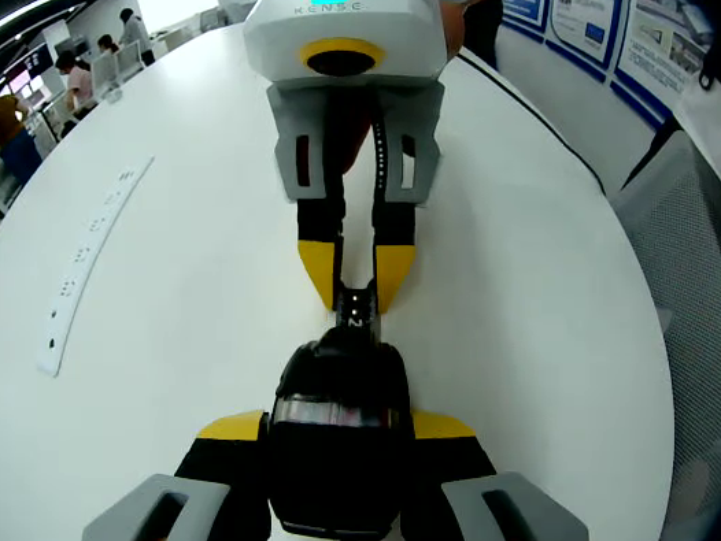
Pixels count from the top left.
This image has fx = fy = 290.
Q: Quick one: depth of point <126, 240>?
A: 219 millimetres, roughly.
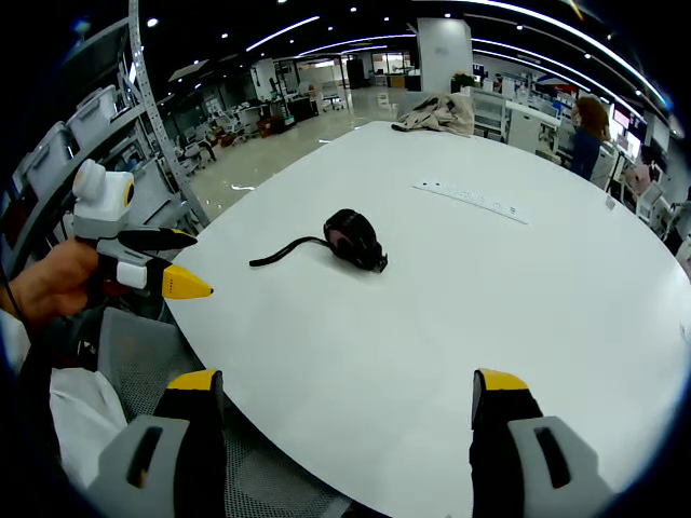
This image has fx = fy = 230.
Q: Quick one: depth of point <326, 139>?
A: 3144 millimetres, roughly.
